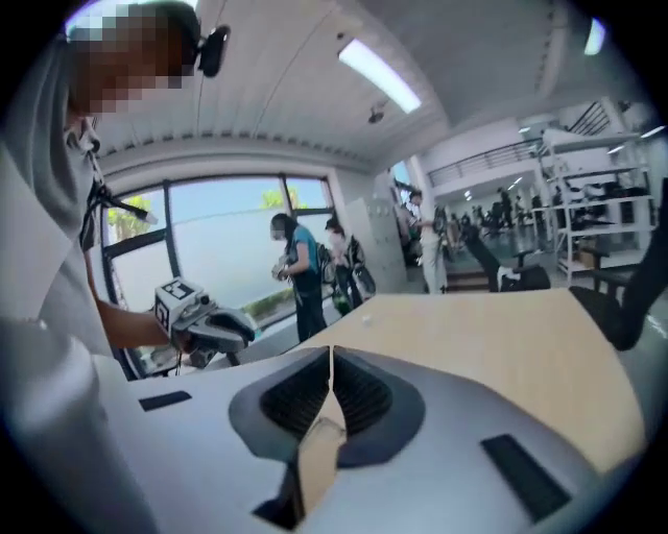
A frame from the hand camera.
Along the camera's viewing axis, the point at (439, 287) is 2.14 m out.
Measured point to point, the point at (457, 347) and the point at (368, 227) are 2.26 m apart.
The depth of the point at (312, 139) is 2.04 m.
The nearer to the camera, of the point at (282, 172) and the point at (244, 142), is the point at (244, 142).
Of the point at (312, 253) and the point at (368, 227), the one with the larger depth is the point at (368, 227).
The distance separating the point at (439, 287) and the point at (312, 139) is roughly 3.02 m.
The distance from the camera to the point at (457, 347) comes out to 0.36 m.
